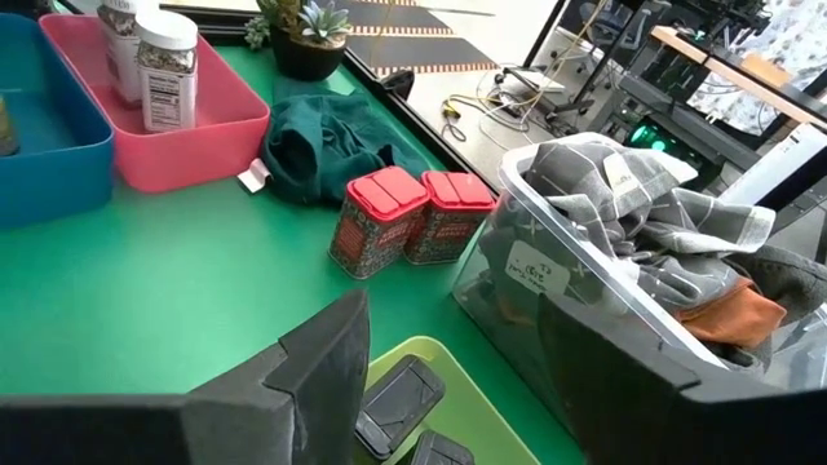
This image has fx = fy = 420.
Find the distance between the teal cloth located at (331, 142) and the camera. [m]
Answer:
0.444 m
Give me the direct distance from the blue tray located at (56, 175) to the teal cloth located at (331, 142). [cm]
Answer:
23.0 cm
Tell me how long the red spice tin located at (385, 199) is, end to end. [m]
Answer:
0.101 m
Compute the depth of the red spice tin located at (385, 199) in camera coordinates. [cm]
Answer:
33.6 cm
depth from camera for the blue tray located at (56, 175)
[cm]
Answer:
28.5 cm
